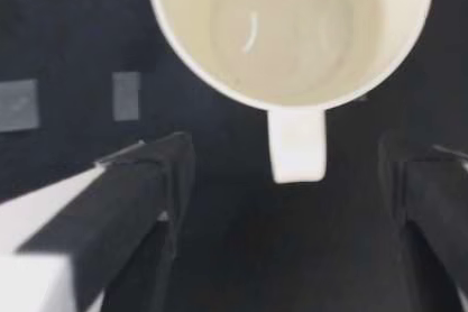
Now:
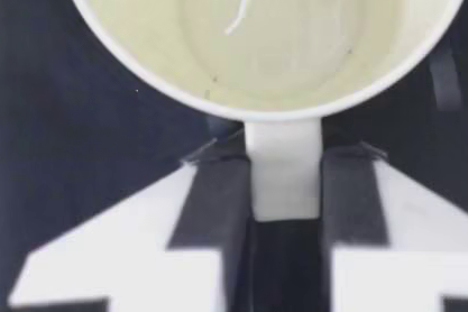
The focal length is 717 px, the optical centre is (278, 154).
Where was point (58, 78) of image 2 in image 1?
out of view
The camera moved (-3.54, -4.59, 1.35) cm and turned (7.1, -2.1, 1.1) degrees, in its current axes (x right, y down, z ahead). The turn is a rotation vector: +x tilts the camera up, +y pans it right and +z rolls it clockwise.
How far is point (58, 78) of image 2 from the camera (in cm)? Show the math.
Match in image 1: out of view, so can't triangulate
Depth by eye ≈ 27.9 cm
